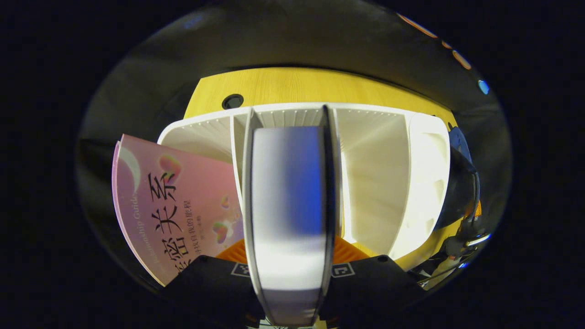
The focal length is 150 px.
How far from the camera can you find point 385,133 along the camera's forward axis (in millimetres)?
155

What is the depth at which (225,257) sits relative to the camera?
7.8 centimetres

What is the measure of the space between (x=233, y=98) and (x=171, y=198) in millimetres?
287

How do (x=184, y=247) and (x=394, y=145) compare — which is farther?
(x=394, y=145)

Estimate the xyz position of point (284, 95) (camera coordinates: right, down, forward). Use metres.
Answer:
(-0.020, -0.181, 0.288)

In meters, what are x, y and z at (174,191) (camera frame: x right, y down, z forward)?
(-0.104, 0.024, 0.095)

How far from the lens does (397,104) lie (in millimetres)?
311

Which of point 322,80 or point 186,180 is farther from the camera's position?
point 322,80

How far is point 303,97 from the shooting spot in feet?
0.952

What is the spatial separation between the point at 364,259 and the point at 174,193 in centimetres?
15.9

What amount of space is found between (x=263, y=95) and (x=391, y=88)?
1.252 ft

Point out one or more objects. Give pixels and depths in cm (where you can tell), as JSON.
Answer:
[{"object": "pink book", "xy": [178, 205], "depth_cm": 9.7}, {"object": "white bookshelf", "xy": [379, 183]}, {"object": "desk", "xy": [293, 87]}]

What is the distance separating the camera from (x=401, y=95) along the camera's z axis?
314 millimetres

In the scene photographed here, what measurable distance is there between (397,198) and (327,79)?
32.8 centimetres

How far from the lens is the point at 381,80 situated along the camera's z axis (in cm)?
30.7

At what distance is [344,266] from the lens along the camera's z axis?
6.6cm

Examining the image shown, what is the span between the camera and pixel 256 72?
0.933 ft
